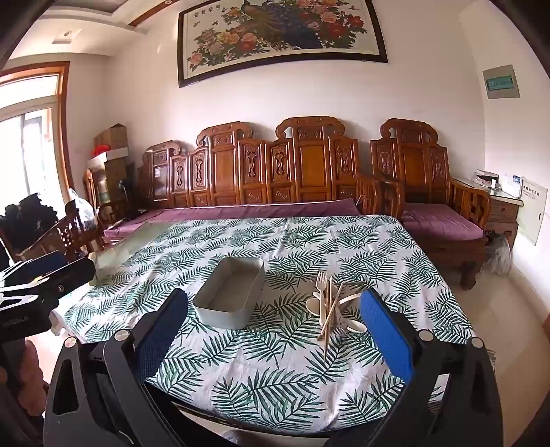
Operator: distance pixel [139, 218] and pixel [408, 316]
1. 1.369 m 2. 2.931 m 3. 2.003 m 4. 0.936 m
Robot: 3
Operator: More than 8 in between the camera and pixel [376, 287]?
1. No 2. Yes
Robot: 2
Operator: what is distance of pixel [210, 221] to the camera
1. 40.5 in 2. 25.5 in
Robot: 1
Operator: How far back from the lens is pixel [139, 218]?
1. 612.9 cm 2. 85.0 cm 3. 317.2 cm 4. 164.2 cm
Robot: 4
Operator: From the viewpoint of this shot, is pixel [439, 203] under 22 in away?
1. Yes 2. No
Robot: 2
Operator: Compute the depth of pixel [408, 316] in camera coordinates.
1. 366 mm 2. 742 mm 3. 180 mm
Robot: 1
